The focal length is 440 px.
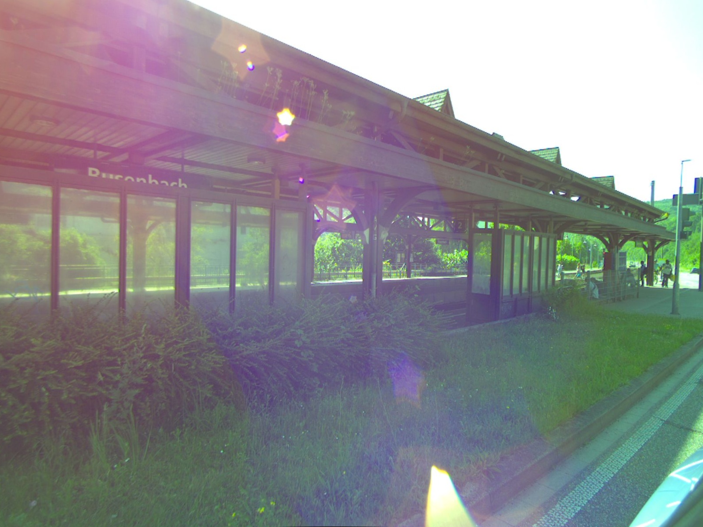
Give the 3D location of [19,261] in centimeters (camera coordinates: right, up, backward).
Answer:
(-296, 2, -378)

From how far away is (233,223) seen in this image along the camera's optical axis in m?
5.26

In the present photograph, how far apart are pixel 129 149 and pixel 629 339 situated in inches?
331

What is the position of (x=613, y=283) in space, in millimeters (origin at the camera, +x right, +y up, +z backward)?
(9640, -715, -16474)

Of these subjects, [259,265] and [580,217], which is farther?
[580,217]

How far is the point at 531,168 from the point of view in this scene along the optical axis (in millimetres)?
14861

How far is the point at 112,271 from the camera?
14.2 feet

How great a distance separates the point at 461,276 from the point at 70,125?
32406mm

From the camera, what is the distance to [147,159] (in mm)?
5893

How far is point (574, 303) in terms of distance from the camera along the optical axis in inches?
494

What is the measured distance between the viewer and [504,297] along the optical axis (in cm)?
1082

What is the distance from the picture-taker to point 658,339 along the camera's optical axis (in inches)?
303

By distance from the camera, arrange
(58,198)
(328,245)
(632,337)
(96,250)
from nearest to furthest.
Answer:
1. (58,198)
2. (96,250)
3. (632,337)
4. (328,245)

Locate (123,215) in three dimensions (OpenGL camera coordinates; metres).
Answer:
(-2.32, 0.47, -4.35)

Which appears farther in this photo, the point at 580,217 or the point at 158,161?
the point at 580,217

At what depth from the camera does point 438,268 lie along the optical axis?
3744cm

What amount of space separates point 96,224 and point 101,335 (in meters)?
7.08

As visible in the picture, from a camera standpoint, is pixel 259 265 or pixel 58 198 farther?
pixel 259 265

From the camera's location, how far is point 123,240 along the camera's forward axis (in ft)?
14.3

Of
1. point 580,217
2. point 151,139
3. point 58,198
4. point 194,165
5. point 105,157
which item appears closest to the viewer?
point 58,198

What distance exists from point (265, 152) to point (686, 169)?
1537 inches

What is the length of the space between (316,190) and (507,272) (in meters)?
5.18

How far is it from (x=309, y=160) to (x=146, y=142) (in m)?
2.11
